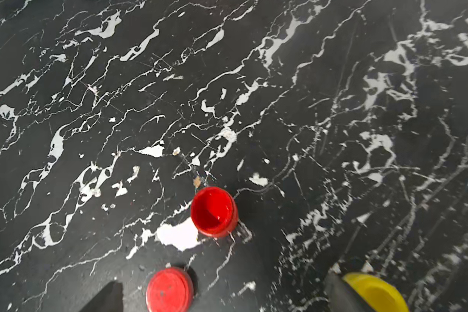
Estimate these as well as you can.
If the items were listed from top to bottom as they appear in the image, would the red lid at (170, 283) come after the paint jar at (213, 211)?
Yes
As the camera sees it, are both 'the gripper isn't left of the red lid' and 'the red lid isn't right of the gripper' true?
Yes
